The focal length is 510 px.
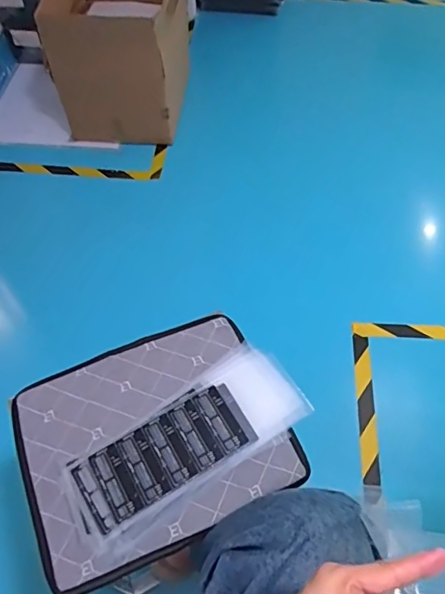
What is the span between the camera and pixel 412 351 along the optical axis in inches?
47.75

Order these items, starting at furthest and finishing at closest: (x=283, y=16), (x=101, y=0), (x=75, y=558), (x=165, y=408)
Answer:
1. (x=283, y=16)
2. (x=101, y=0)
3. (x=165, y=408)
4. (x=75, y=558)

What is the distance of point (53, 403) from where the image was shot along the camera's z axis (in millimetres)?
696

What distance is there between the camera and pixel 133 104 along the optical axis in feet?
5.09

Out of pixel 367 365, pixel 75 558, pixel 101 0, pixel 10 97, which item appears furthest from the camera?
pixel 10 97

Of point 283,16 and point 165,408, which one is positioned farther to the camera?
point 283,16

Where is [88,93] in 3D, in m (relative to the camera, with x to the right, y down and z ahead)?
(-0.412, -0.623, 1.540)

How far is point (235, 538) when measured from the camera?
488 millimetres

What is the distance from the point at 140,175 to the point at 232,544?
131.7 cm

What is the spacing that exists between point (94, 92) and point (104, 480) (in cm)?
127.0

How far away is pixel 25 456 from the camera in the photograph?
661mm

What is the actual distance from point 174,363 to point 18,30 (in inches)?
68.05

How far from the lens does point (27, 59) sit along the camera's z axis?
6.467 feet

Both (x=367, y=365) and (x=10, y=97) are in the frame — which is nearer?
(x=367, y=365)

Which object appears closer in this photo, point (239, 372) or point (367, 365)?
point (239, 372)

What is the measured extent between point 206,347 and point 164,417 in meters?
0.12

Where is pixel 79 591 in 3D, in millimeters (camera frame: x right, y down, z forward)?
(-160, 329, 587)

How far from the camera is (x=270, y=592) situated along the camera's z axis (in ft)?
1.44

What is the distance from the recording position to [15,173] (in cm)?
160.5

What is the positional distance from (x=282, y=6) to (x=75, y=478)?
2074 millimetres

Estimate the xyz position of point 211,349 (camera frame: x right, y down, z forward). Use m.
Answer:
(-0.016, 0.075, 0.729)

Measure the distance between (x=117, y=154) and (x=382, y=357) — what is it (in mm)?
1023

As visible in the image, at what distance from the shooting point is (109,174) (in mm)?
1602
